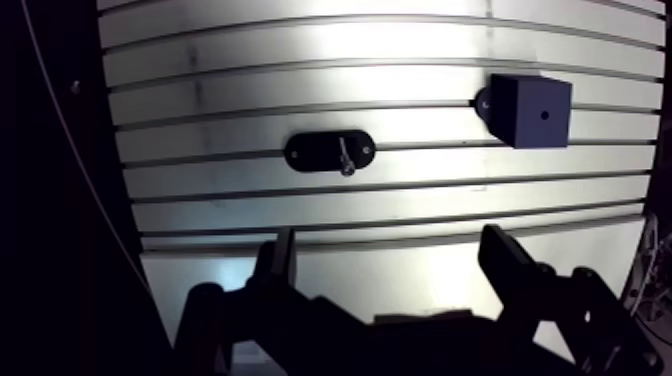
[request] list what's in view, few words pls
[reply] gripper fingers, dark box-shaped block, black oval plate, small metal part, slotted metal surface, cables
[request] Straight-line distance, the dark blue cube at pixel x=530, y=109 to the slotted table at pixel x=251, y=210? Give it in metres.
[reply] Somewhere around 0.349 m.
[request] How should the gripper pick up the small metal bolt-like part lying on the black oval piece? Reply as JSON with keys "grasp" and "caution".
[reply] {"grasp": "close the fingertips gently across its thin shaft", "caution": "avoid hitting the black oval piece under it"}
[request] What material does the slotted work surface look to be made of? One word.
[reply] Metal
